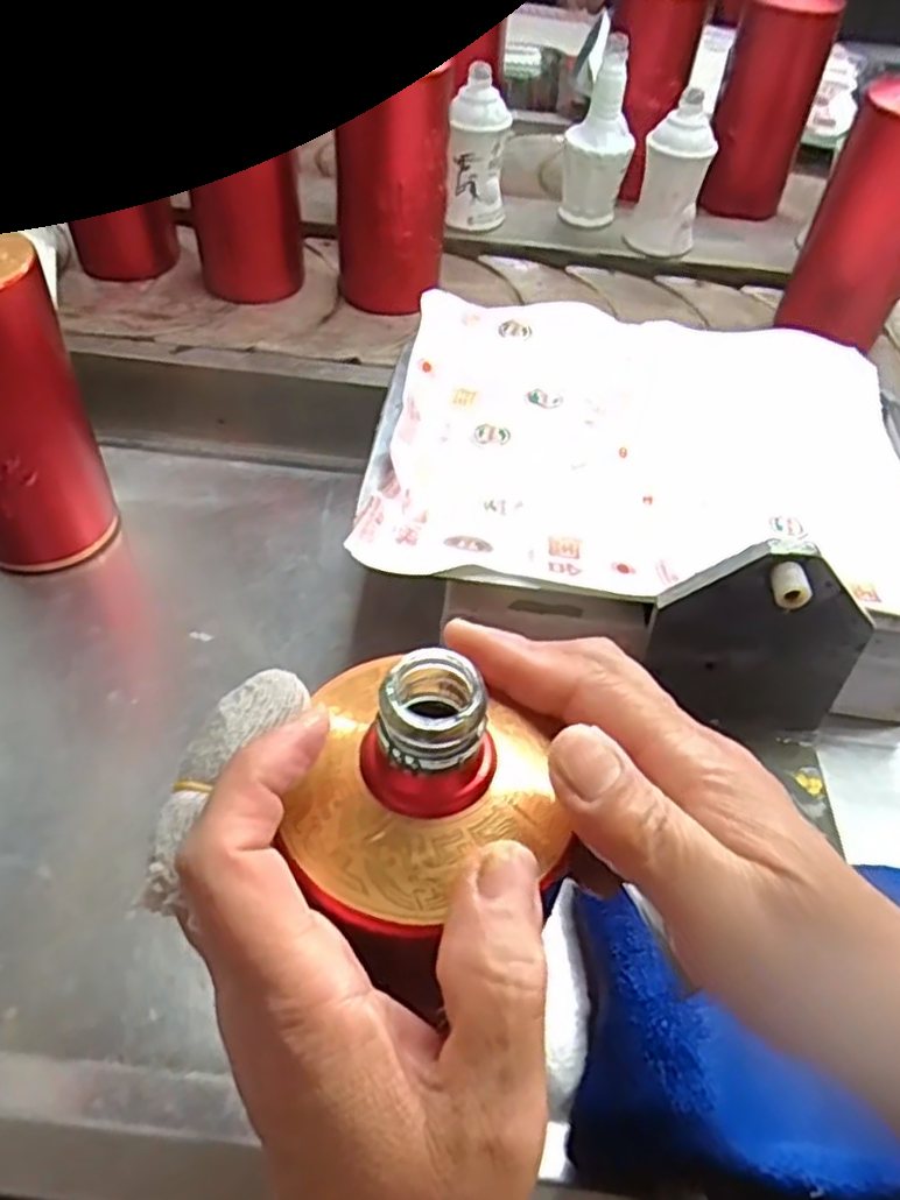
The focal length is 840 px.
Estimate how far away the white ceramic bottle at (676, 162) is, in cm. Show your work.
Edge pixels: (695, 87), (651, 256)
Real size: about 14.9 cm
Size in the image = sqrt((695 - 651)^2 + (256 - 87)^2) = 175 px
Distance = focal length * real size / size in the image = 840 * 14.9 / 175 = 71.5 cm
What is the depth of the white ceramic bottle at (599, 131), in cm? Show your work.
Edge pixels: (627, 37), (569, 225)
Real size: about 17.1 cm
Size in the image = sqrt((627 - 569)^2 + (225 - 37)^2) = 197 px
Distance = focal length * real size / size in the image = 840 * 17.1 / 197 = 72.9 cm
